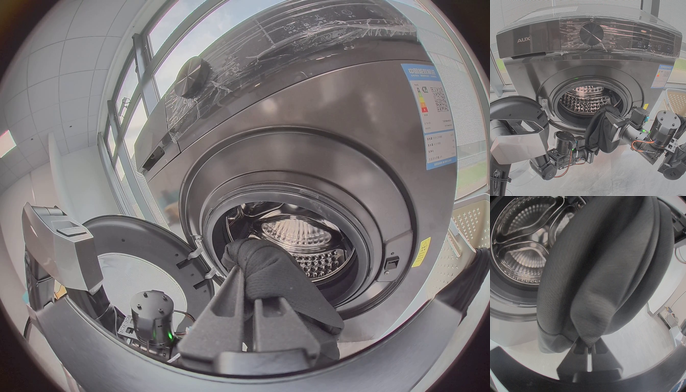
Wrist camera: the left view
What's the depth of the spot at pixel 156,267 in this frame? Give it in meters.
~0.254 meters
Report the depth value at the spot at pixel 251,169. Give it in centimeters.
~17.0 centimeters
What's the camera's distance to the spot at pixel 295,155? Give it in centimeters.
~13.6 centimeters
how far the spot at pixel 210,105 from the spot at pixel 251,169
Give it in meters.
~0.096 meters
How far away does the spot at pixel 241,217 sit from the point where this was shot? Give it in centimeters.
~60.1 centimeters
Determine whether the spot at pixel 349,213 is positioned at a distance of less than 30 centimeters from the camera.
yes
